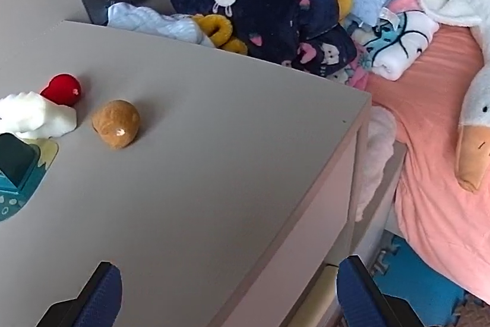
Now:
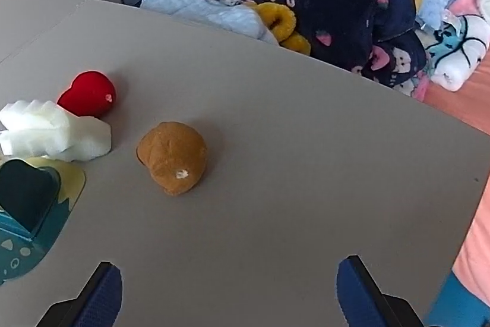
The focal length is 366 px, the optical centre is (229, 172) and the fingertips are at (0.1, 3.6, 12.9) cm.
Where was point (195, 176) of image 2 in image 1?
[130, 135]
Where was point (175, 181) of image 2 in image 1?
[116, 137]
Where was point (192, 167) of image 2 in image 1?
[128, 127]
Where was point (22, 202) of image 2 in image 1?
[12, 165]
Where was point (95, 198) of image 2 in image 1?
[64, 160]
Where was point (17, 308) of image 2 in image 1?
[5, 241]
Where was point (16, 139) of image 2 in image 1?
[7, 122]
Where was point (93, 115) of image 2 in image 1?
[65, 104]
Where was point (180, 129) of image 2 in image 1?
[120, 103]
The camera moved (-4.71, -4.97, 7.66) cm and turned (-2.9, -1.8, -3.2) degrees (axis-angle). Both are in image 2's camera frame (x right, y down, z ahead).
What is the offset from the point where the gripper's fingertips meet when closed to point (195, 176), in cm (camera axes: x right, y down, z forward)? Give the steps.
In image 1: (130, 135)
Lens distortion: small
Without the rotation = (130, 135) rotated by (2.9, 1.8, 3.2) degrees = (144, 111)
Disparity in y = 111 - 176 = -65 px
Pixels from centre = 111 - 172 = -61 px
Depth = (focal length * move down - pixels from centre * move ahead) / disparity = (366 * (-4.97) - (-61) * 7.66) / (-65) = (-1819.02 - (-467.26)) / (-65) = -1351.76 / (-65) = 20.8 cm
Right of the camera = (x - centre x) * depth / focal length = (195 - 229) * 20.8 / 366 = -1.9 cm
Down from the camera = (y - centre y) * depth / focal length = (176 - 172) * 20.8 / 366 = 0.2 cm
Offset = (right, down, depth) - fingertips = (-1.9, 0.2, 20.8) - (0.1, 3.6, 12.9) = (-2.0, -3.4, 7.9) cm
If I closed now, would that point be between the fingertips? no
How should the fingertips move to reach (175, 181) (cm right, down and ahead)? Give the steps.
In image 1: (116, 137)
Lens distortion: small
Without the rotation = (116, 137) rotated by (2.9, 1.8, 3.2) degrees = (130, 113)
Disparity in y = 113 - 181 = -68 px
Pixels from centre = 113 - 172 = -59 px
Depth = (focal length * move down - pixels from centre * move ahead) / disparity = (366 * (-4.97) - (-59) * 7.66) / (-68) = (-1819.02 - (-451.94)) / (-68) = -1367.08 / (-68) = 20.1 cm
Right of the camera = (x - centre x) * depth / focal length = (175 - 229) * 20.1 / 366 = -3.0 cm
Down from the camera = (y - centre y) * depth / focal length = (181 - 172) * 20.1 / 366 = 0.5 cm
Offset = (right, down, depth) - fingertips = (-3.0, 0.5, 20.1) - (0.1, 3.6, 12.9) = (-3.1, -3.1, 7.2) cm
If I closed now, would that point be between the fingertips? no
